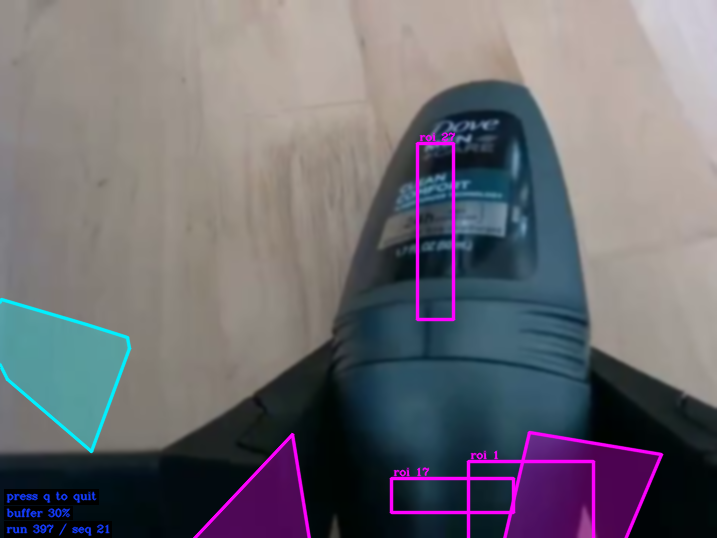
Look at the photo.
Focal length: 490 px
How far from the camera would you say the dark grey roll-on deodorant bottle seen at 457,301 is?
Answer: about 2.9in
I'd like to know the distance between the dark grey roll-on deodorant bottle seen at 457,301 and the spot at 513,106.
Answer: about 2.1in
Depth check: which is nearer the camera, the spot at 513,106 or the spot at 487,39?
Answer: the spot at 513,106
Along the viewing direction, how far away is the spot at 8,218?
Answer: about 4.9in
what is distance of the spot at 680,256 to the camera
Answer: about 4.8in
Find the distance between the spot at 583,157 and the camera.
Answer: about 5.3in
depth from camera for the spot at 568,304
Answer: about 3.1in
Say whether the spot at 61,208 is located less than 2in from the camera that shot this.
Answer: nope
